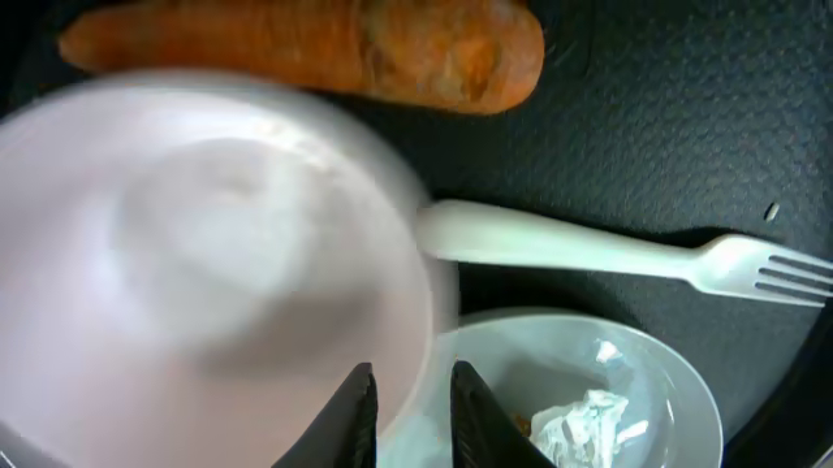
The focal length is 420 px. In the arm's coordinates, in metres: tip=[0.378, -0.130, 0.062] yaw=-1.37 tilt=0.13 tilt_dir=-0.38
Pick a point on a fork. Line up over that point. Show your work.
Fork: at (470, 233)
Going straight down, the gripper lands at: (404, 272)
Gap right in the image ≈ 0.024 m
Gap up in the image ≈ 0.012 m
Image right, in the arm's axes = (cos(yaw), sin(yaw)) = (cos(-1.37), sin(-1.37)) = (0.199, -0.980)
Image up, in the arm's axes = (-sin(yaw), cos(yaw)) = (0.980, 0.199)
Move = gap right * image right + gap up * image up = 0.024 * (0.199, -0.980) + 0.012 * (0.980, 0.199) = (0.017, -0.021) m
Target = tip + move = (0.378, -0.130) + (0.017, -0.021) = (0.395, -0.151) m
Length of the move = sqrt(0.017^2 + (-0.021)^2) = 0.027 m
Already lined up (within 0.02 m)? 0.027 >= 0.02, so no
